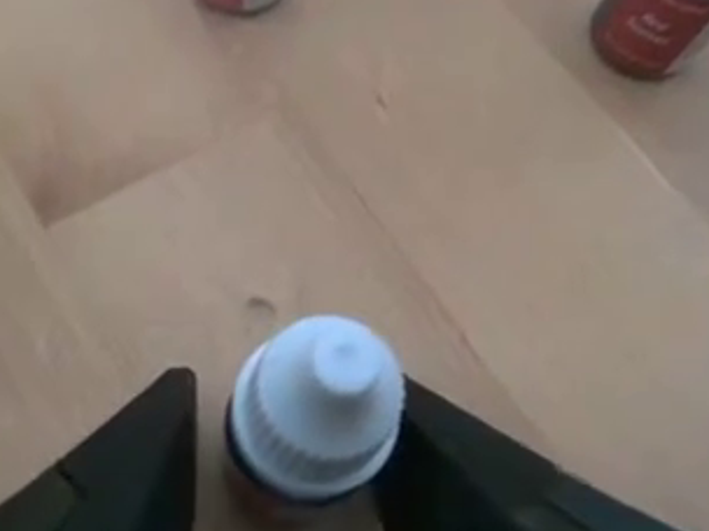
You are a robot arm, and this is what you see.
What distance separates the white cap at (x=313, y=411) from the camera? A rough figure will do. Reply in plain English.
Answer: The z-distance from the camera to the white cap at (x=313, y=411) is 7 cm.
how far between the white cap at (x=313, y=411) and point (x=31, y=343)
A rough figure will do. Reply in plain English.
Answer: The distance of the white cap at (x=313, y=411) from point (x=31, y=343) is about 5 cm.
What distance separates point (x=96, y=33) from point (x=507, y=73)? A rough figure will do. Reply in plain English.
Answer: The distance of point (x=96, y=33) from point (x=507, y=73) is about 7 cm.
